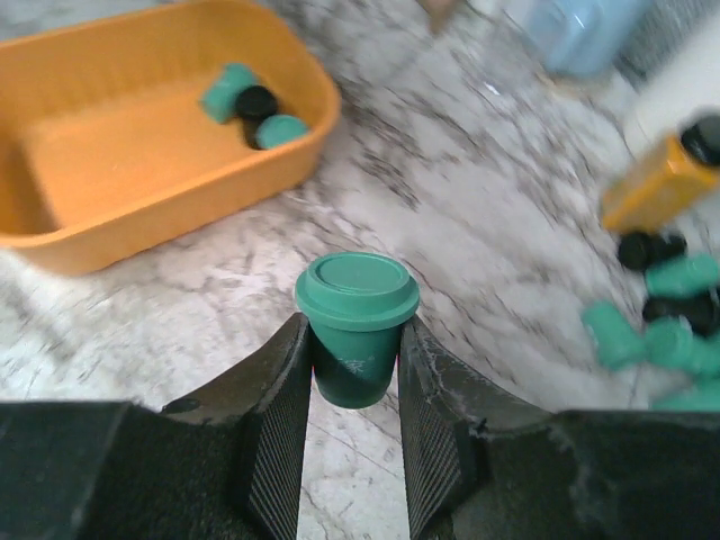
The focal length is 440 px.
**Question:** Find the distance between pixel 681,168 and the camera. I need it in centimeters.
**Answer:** 30.7 cm.

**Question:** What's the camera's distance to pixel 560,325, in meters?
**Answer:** 0.333 m.

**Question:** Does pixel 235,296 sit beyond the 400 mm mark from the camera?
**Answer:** No.

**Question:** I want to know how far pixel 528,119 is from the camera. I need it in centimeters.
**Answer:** 42.9 cm.

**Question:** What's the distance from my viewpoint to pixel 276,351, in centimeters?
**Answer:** 10.6 cm.

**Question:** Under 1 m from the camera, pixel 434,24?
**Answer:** Yes.

